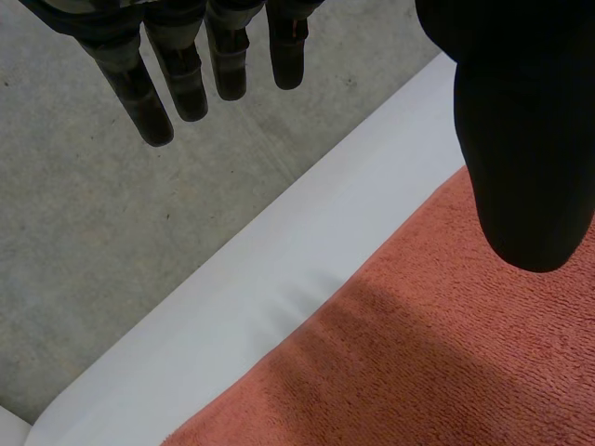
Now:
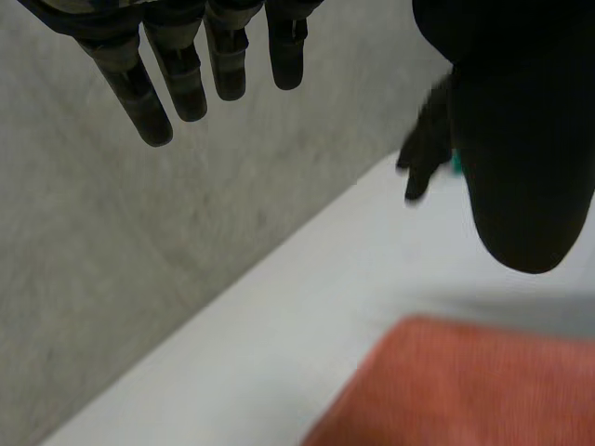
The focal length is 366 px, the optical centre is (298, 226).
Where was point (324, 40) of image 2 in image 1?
out of view
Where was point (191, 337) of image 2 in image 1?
[293, 197]
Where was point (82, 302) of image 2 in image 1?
[188, 167]
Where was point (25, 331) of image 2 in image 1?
[145, 192]
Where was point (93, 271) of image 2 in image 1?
[195, 137]
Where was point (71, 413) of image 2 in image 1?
[192, 267]
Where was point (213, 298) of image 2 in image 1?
[308, 167]
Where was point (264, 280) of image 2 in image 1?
[361, 139]
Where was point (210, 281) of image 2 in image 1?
[304, 149]
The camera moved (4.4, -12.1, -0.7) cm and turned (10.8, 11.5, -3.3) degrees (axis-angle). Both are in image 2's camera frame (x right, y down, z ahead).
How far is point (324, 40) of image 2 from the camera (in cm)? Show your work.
Same point in image 1: out of view, so can't triangulate
Estimated depth ≈ 86.2 cm
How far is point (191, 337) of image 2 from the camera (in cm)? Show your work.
Same point in image 1: (293, 197)
Lens distortion: small
Corrected for the turn = (293, 197) rotated by (-10.8, -11.5, 3.3) degrees = (218, 264)
Parallax in y = 264 - 337 = -73 px
Pixels from centre = 264 - 226 = 38 px
Depth = (focal length * move down - pixels from centre * move ahead) / parallax = (366 * (-12.1) - 38 * (-0.7)) / (-73) = (-4428.6 - (-26.6)) / (-73) = -4402 / (-73) = 60.3 cm
